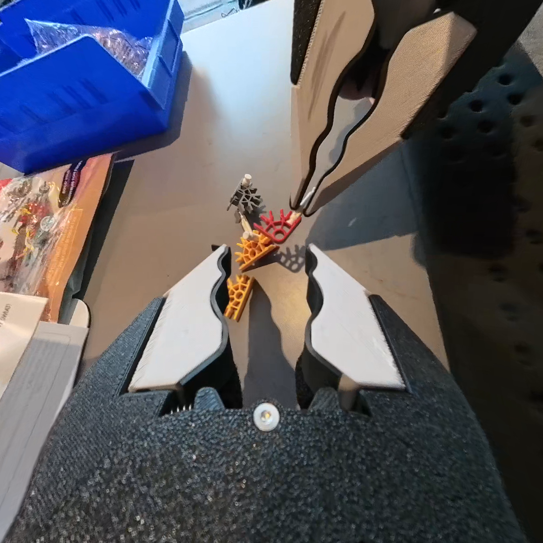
1. In this photo, does the point at (315, 53) lie less than 0.065 m from the point the shot was taken from?
No
2. Range to the point at (47, 17)?
Roughly 0.331 m
3. Tell which is farther away: the point at (474, 176) or the point at (98, 246).
The point at (98, 246)
4. Is the point at (136, 57) more than 0.5 m from where the picture was taken?
No
5. So how far away from us is the point at (233, 42) in this picture?
Roughly 0.328 m
6. Distance from the point at (215, 243) to the point at (474, 176)?
Roughly 0.202 m
7. How far is the point at (215, 243) from where the picture was taken?
Roughly 0.216 m
8. From the point at (136, 57), how far is the point at (233, 42)?
Roughly 0.135 m
